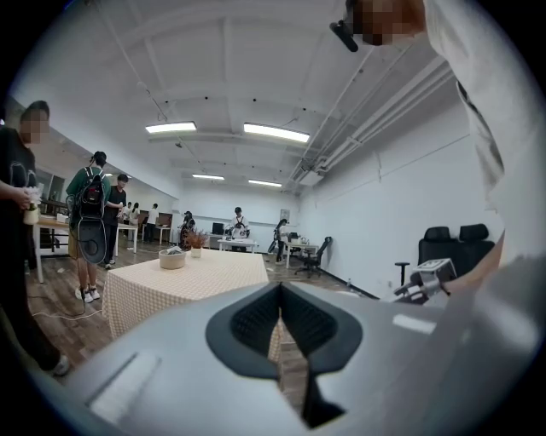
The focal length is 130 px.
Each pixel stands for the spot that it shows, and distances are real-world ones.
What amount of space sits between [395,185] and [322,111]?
6.615 ft

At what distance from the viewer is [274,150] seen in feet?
10.881

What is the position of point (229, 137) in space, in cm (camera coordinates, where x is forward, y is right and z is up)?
(307.9, -127.7, 220.8)

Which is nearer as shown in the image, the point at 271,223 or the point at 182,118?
the point at 182,118

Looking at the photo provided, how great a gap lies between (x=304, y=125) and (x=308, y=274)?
3.658 meters

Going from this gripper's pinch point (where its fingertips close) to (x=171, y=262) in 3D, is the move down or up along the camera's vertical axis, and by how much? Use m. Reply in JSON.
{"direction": "down", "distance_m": 0.207}

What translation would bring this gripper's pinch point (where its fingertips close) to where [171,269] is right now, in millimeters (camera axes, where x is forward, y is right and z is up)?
(492, -620, -249)

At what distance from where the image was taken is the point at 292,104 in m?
2.102

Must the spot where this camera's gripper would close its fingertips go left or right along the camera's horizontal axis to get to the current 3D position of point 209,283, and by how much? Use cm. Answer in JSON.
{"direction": "left", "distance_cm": 33.1}

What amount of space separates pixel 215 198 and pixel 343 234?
513.6 centimetres

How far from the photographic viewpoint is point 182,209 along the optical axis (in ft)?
16.559

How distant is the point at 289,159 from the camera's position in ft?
12.851

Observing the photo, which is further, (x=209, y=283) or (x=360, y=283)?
(x=360, y=283)

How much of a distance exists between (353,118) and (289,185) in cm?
356.6

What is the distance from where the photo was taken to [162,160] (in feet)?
11.351

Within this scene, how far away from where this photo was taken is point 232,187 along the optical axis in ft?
18.208

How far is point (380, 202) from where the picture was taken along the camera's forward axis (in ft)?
6.219

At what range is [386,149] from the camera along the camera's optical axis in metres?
1.719

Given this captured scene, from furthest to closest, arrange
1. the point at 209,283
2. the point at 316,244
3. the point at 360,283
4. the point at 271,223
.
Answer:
1. the point at 271,223
2. the point at 316,244
3. the point at 360,283
4. the point at 209,283

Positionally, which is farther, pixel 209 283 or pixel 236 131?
pixel 236 131

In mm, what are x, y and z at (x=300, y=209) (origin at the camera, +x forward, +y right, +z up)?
(5810, 1099, 407)

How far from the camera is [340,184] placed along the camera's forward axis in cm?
307.4

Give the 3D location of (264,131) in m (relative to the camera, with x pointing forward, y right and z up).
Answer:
(2.052, -0.226, 1.554)

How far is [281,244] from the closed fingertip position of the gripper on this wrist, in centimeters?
429.0

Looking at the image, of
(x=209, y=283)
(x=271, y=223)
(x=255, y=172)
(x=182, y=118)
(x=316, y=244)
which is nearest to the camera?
(x=209, y=283)

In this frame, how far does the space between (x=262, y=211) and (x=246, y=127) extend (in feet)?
12.990

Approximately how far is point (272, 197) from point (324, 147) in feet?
11.093
